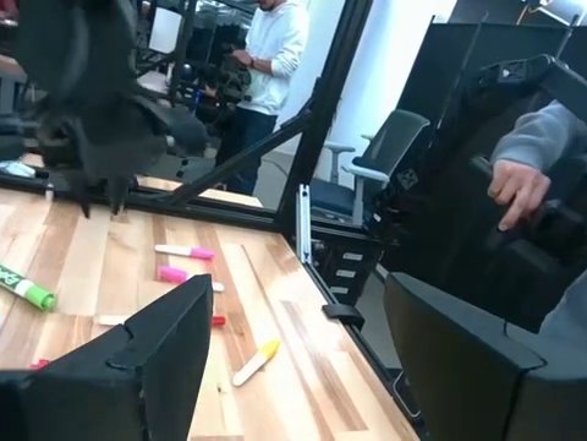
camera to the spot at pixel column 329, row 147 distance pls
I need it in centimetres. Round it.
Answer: Its depth is about 268 cm.
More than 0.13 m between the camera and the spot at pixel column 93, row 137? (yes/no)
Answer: yes
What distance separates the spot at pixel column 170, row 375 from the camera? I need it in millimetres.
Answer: About 71 mm.
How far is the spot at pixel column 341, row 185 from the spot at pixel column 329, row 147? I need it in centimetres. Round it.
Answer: Looks like 27 cm.
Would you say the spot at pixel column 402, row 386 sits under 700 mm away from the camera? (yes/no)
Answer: yes
